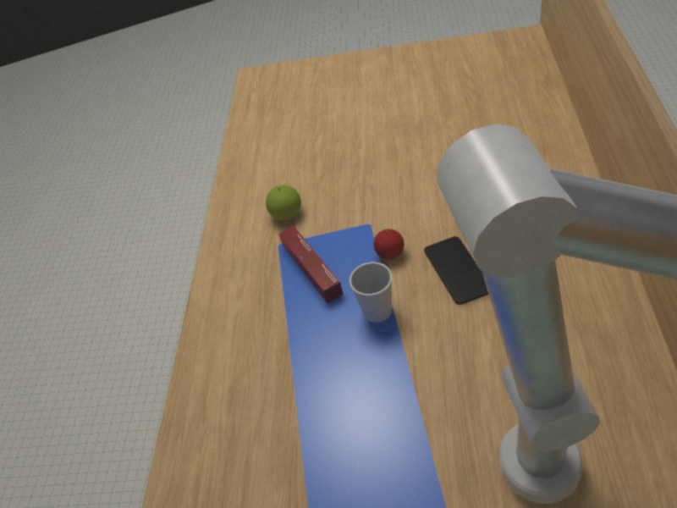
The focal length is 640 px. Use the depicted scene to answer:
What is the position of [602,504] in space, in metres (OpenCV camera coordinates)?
(0.369, 0.350, 0.893)

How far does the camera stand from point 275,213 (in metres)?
1.35

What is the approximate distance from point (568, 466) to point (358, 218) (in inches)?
25.76

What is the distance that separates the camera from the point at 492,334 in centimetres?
110.8

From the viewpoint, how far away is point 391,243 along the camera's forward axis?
4.012ft

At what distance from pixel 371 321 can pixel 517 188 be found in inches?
28.09

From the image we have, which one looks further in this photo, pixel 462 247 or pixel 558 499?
pixel 462 247

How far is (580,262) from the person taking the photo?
117.8 cm

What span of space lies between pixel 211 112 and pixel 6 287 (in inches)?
43.87

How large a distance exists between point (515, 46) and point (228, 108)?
4.887 ft

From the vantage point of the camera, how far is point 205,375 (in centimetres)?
115.4

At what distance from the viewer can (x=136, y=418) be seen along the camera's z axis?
72.13 inches

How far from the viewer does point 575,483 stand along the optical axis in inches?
34.96

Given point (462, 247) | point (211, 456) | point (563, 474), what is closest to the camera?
point (563, 474)

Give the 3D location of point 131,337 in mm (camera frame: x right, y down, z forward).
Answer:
(-660, 266, 2039)

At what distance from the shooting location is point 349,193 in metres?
1.41

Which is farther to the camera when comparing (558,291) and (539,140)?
(539,140)

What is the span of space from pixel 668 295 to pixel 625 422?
0.21 metres

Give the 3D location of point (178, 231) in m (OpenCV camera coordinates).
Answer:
(-0.587, -0.082, 2.339)

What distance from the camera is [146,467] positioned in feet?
5.65

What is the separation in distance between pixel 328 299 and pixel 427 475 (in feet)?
1.25

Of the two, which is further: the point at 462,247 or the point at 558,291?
the point at 462,247

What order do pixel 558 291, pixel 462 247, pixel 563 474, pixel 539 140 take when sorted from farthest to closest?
pixel 539 140
pixel 462 247
pixel 563 474
pixel 558 291
